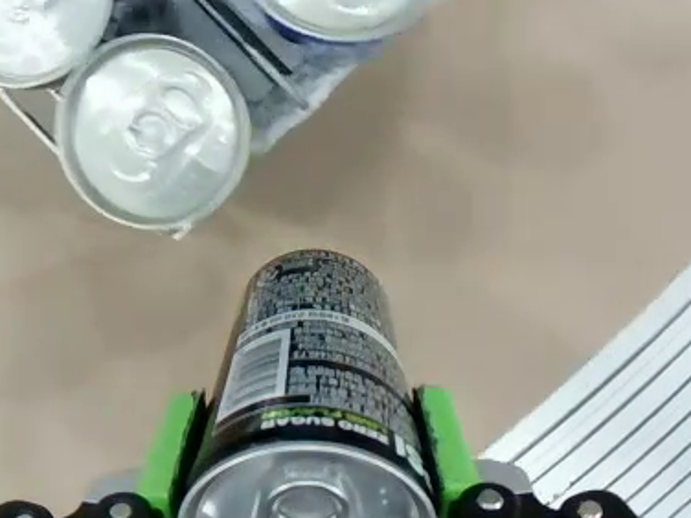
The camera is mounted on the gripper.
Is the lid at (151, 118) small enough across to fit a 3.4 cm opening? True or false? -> False.
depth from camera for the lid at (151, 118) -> Roughly 6.8 in from the viewpoint.
